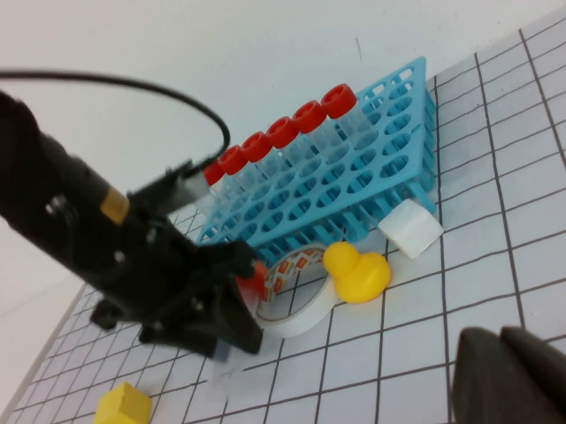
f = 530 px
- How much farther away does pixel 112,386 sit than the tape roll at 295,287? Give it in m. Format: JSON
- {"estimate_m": 0.089}
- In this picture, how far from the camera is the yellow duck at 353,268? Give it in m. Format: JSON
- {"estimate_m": 0.394}
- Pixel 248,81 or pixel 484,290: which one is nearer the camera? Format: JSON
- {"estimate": "pixel 484,290"}
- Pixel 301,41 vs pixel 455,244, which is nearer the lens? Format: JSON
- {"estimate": "pixel 455,244"}
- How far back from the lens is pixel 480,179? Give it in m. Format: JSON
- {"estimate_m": 0.416}
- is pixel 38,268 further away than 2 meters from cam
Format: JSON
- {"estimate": false}
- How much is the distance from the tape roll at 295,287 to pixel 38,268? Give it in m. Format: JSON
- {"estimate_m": 0.640}
